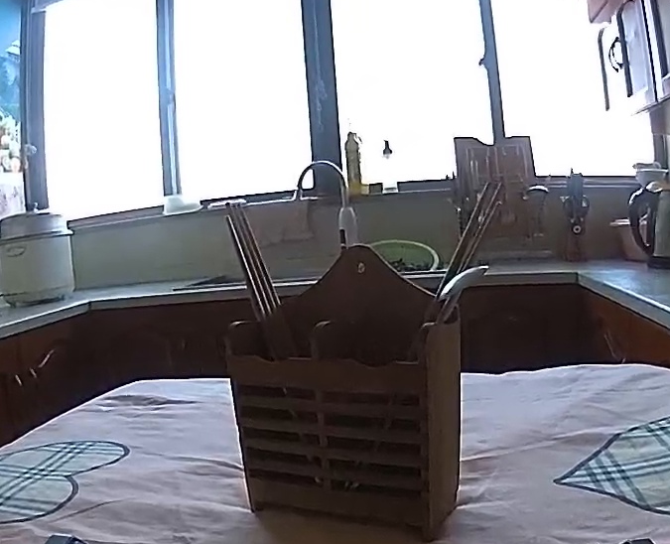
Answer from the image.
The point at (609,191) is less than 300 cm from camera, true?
Yes.
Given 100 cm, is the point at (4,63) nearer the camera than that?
No.
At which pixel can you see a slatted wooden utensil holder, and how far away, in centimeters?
(342,417), 39 cm
